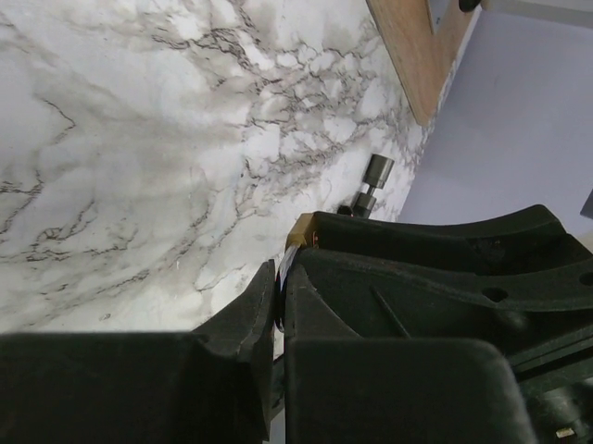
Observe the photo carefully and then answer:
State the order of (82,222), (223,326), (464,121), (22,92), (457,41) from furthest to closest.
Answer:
(464,121) → (457,41) → (82,222) → (22,92) → (223,326)

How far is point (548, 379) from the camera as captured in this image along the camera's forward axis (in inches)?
5.53

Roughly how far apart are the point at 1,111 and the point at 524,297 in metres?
0.197

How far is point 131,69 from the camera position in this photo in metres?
0.154

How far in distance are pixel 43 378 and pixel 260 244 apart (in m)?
0.280

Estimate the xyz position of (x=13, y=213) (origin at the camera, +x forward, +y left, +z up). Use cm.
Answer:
(13.7, 10.9, 0.5)

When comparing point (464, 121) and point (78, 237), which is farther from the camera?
point (464, 121)

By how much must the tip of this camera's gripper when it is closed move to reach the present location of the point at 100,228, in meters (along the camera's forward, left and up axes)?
(0.023, 0.088, 0.018)

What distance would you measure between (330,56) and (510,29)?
1.958ft

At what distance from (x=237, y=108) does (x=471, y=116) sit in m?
0.658

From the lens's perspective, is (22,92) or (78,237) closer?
(22,92)

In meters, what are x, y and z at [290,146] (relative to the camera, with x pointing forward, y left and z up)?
(0.290, 0.007, 0.064)

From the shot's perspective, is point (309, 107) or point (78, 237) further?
point (309, 107)

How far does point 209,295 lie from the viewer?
27.6cm

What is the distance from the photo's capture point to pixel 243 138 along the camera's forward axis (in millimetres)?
236

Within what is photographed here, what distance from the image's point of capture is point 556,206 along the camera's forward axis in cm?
68.1

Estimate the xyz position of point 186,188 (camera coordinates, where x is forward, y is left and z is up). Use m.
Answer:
(0.210, 0.065, 0.022)

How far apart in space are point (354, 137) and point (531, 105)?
0.495 meters

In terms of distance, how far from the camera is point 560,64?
2.150 ft

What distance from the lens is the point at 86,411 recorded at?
0.030 m

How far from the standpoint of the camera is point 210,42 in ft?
0.602

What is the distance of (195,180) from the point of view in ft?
0.701

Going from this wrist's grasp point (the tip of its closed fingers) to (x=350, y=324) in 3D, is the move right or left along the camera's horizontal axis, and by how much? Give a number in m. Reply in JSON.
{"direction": "right", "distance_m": 0.029}

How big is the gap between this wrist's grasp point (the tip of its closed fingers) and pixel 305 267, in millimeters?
9

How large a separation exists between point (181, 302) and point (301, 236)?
0.423 feet

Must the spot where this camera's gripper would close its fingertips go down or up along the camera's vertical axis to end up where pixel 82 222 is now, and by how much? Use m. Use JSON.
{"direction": "up", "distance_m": 0.021}

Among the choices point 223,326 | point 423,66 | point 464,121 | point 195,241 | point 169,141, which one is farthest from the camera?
point 464,121
